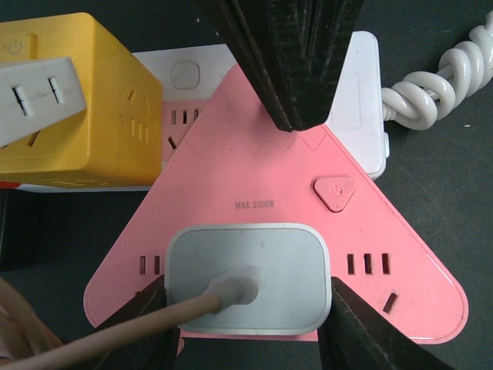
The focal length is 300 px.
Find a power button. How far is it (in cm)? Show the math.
Location: (336, 193)
Edge pixels: (316, 194), (353, 194)
Span in the image = 353 - 316 = 37 px
True span ≈ 1.4 cm
Distance from the camera = focal length × true span / span in the image = 300 × 1.4 / 37 = 11.4 cm
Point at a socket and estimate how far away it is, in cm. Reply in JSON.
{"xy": [254, 180], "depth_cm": 12.3}
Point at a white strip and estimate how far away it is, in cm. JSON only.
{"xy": [360, 92], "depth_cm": 15.2}
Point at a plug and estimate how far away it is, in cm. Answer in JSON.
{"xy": [269, 257], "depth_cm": 7.9}
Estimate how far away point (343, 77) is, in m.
0.15
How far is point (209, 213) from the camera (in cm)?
12.4
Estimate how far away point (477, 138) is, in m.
0.17
